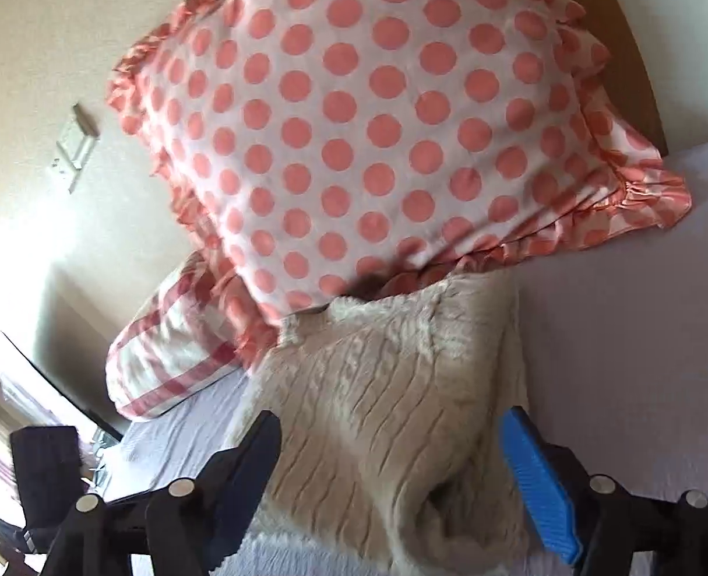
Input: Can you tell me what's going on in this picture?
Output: A two-fingered gripper is held over a knitted garment lying on a bed, with a couple of patterned pillows behind it.
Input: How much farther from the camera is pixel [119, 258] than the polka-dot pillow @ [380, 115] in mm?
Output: 327 mm
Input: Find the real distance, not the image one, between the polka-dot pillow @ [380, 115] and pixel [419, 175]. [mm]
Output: 64 mm
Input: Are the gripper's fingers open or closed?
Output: The gripper's fingers are open.
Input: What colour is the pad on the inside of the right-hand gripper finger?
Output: It is blue.
